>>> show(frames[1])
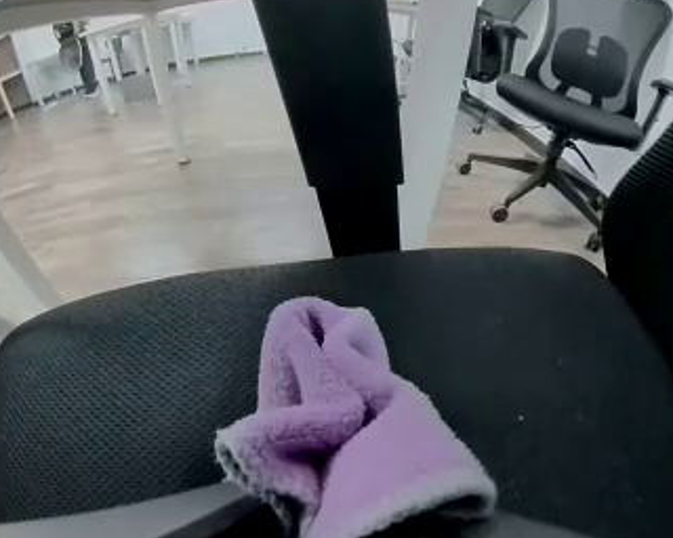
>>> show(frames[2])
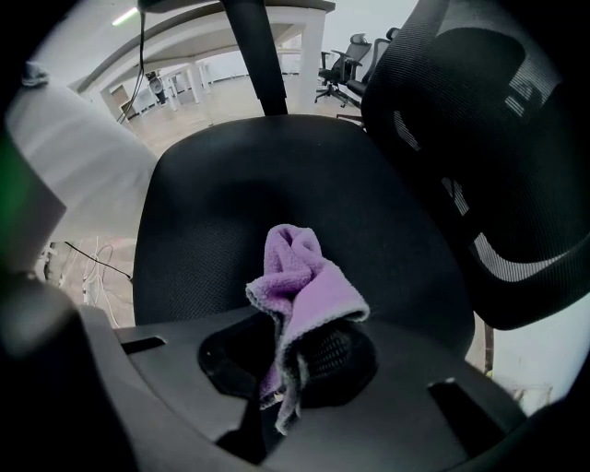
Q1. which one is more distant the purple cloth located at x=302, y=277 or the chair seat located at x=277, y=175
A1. The chair seat.

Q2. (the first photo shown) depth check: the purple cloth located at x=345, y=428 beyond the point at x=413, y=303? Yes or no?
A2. No.

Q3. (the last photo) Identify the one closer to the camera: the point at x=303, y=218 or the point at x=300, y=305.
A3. The point at x=300, y=305.

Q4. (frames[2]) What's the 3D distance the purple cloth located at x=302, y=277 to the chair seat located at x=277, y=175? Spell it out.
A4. Thirteen centimetres.

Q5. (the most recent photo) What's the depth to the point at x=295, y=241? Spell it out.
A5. Twelve centimetres.

